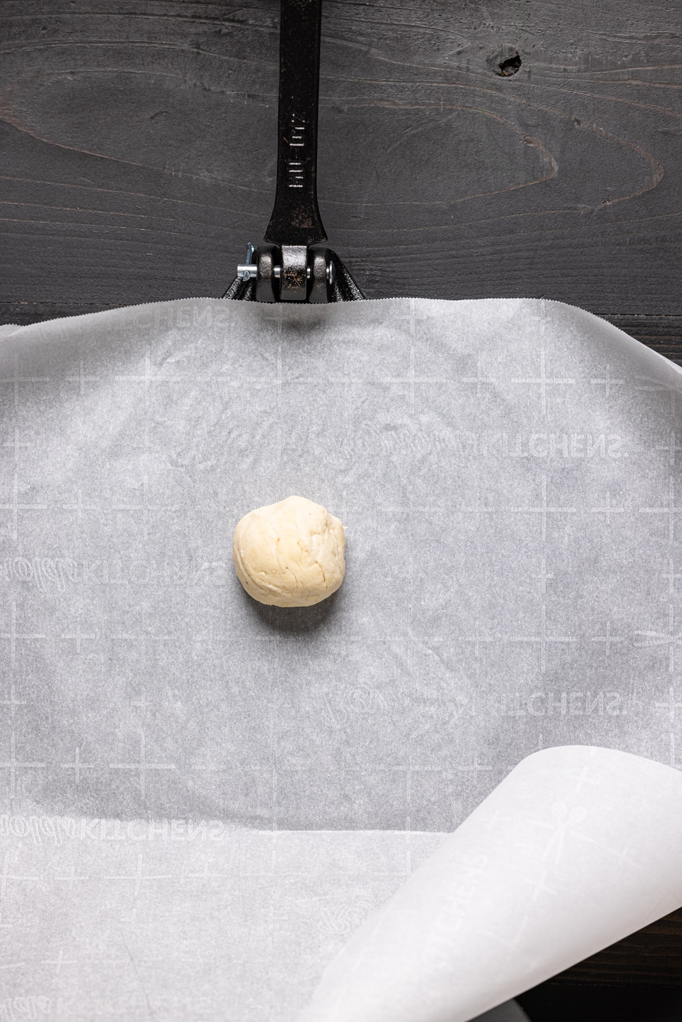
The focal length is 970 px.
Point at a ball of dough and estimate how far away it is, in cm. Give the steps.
Position in the image: (289, 553)
Opposite edges: (232, 551), (342, 554)
Span in pixels = √((342 − 232)² + (554 − 551)²) = 110 px
Real span ≈ 4.2 cm
Depth = focal length × real span ÷ span in pixels = 970 × 4.2 ÷ 110 = 37.0 cm
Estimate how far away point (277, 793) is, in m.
0.38
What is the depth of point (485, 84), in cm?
38.9
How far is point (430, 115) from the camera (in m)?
0.39
